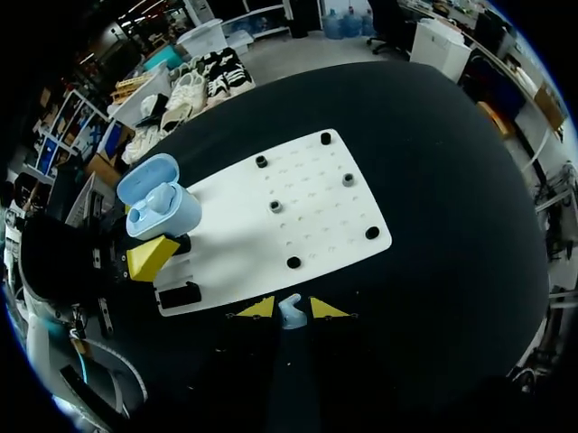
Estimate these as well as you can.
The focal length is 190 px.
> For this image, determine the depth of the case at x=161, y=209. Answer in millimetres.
Approx. 84 millimetres
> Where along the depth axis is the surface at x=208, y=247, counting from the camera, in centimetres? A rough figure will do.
Approx. 20 centimetres
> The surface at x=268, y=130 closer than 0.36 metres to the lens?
Yes
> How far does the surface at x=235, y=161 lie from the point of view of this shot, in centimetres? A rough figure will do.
Approx. 23 centimetres
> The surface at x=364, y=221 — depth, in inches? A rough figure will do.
Approx. 7 inches
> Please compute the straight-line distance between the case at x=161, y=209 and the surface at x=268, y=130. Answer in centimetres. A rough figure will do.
Approx. 20 centimetres
